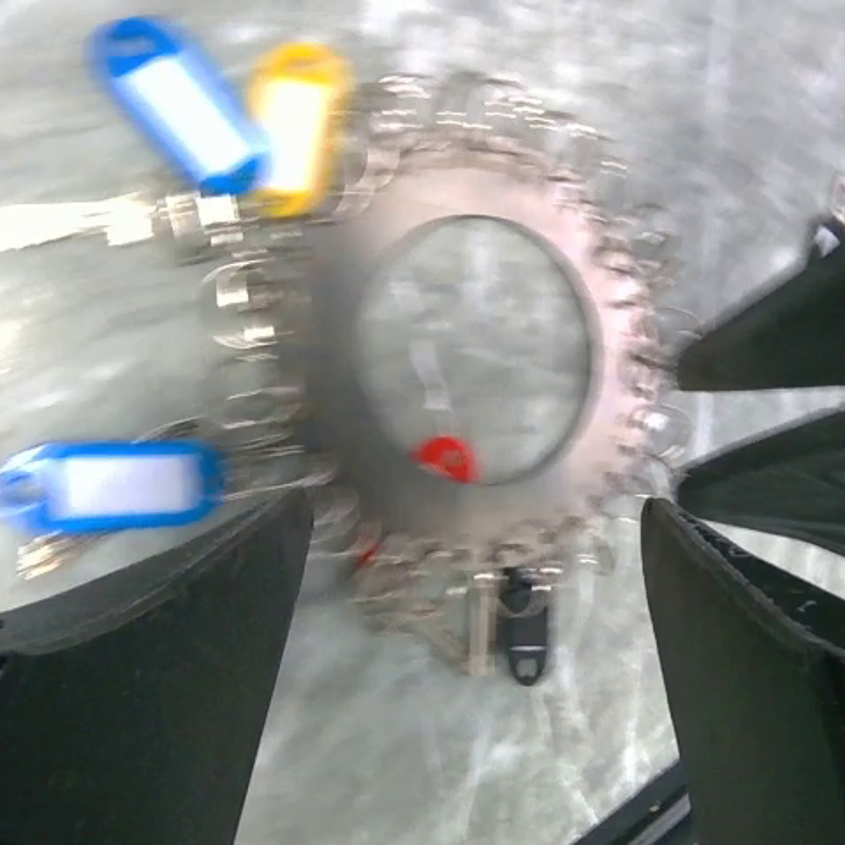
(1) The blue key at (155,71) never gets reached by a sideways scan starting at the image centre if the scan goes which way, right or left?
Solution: right
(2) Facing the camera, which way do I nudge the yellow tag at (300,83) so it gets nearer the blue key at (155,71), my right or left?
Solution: right
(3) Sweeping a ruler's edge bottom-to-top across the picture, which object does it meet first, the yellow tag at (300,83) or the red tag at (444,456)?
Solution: the red tag
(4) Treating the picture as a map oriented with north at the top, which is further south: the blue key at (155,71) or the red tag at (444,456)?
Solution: the red tag
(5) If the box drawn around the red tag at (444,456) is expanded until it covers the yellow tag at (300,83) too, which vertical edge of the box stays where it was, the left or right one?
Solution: right
